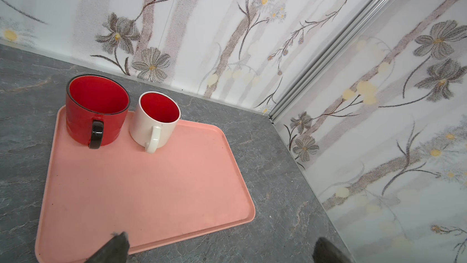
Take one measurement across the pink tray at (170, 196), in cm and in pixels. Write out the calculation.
Physical span ≈ 39.1 cm
Edges: (44, 194), (229, 146)
Span in the image = √((229 - 44)² + (194 - 146)²) = 191 px
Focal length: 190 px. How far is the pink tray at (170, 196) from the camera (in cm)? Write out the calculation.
Distance from the camera = focal length · physical span / span in the image = 190 · 39.1 / 191 = 38.9 cm
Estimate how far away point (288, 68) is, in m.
0.76
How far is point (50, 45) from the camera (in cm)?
42.9
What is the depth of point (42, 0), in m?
0.38
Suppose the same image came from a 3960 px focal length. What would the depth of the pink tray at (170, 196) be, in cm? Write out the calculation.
Distance from the camera = focal length · physical span / span in the image = 3960 · 39.1 / 191 = 810.7 cm
